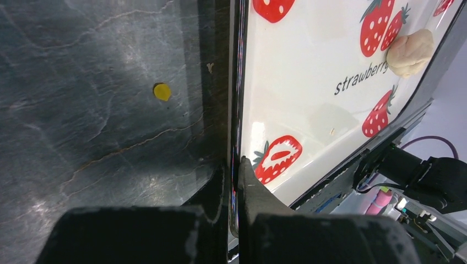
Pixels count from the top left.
forward reach from the gripper tips to the dough - 5.1 inches
the dough L/R of the gripper - right
